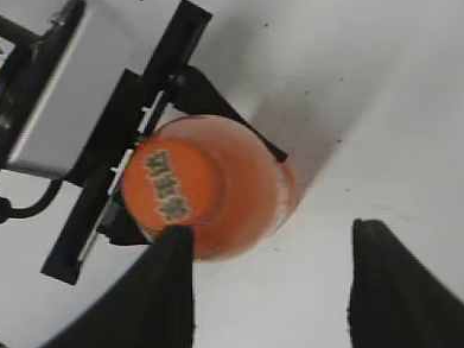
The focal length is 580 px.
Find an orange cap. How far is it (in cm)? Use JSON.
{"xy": [172, 183], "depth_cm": 17.3}
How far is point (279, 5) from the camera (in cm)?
42.7
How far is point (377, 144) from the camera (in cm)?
41.0
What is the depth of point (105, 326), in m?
0.081
